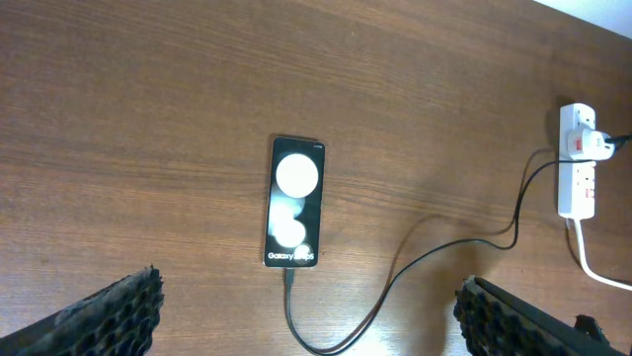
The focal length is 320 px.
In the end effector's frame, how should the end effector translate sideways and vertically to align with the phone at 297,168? left 2.5 cm; down 10.1 cm
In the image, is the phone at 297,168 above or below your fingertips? above
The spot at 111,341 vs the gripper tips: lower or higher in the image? lower
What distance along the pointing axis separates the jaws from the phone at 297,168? 31.1 cm
